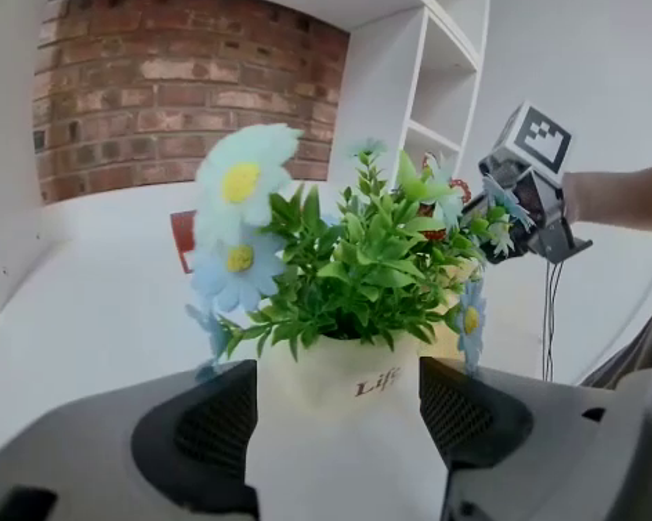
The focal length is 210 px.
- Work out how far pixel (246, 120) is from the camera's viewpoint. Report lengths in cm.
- 45.8 cm
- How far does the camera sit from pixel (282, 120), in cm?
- 50.4 cm
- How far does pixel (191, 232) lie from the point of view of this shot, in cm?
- 29.8 cm
